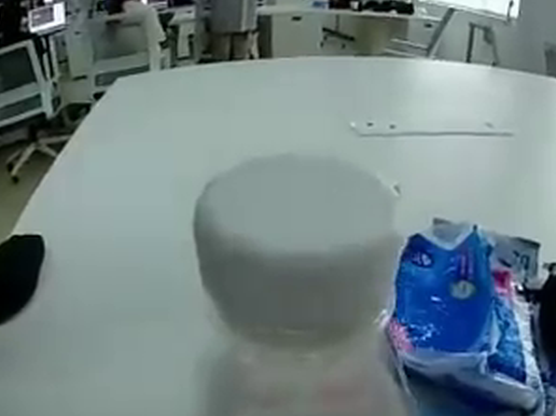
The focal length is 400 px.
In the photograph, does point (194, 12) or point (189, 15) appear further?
point (189, 15)

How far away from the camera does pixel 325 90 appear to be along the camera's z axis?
0.74 m

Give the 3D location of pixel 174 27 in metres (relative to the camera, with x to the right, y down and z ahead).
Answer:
(-0.911, -1.599, 3.119)

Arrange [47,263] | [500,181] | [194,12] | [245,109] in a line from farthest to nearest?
1. [194,12]
2. [245,109]
3. [500,181]
4. [47,263]

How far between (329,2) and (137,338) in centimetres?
369.8

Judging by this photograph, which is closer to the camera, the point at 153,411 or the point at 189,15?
the point at 153,411

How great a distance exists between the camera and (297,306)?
0.05 meters

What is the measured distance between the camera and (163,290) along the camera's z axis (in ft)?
0.97

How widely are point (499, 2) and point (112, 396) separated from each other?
4.17 m

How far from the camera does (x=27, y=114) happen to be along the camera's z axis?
208.7 cm

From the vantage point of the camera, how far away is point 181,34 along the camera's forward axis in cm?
313.3

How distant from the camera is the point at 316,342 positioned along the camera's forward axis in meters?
0.06

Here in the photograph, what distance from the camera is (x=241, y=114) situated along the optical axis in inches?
24.68

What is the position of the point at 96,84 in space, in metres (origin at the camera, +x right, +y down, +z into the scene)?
(-1.185, -0.832, 2.304)

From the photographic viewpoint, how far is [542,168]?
1.547 feet

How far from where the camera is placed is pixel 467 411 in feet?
0.58

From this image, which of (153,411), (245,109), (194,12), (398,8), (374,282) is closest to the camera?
(374,282)

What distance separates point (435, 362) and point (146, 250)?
0.26 meters

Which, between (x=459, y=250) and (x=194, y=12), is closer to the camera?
(x=459, y=250)

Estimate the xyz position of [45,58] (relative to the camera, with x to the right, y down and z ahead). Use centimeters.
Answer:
(-150.8, -101.6, 211.9)

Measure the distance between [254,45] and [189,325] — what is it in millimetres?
3004

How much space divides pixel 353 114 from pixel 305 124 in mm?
92

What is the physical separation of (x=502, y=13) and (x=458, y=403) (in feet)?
13.16
